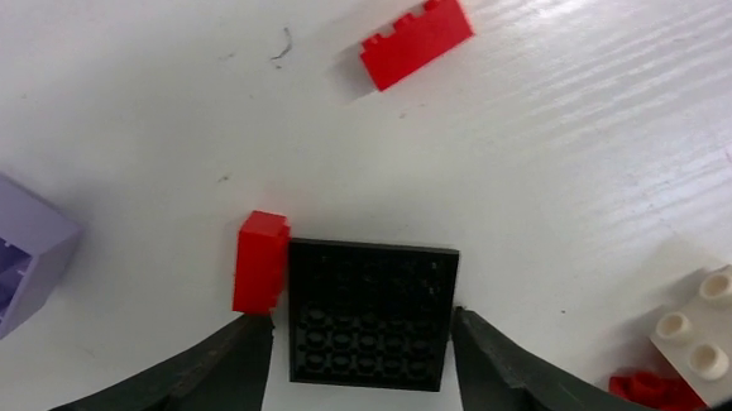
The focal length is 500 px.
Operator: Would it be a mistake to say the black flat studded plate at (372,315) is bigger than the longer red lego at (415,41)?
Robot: No.
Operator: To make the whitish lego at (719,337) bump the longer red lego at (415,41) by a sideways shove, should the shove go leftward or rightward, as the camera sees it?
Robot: Leftward.
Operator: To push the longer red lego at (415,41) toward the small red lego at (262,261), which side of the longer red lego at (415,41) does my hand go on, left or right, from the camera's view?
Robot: Right.
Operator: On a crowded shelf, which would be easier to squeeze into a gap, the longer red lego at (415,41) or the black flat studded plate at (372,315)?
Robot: The longer red lego.
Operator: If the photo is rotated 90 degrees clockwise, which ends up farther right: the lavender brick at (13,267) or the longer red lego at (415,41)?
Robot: The longer red lego.
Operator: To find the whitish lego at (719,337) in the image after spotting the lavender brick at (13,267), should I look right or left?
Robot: Right.
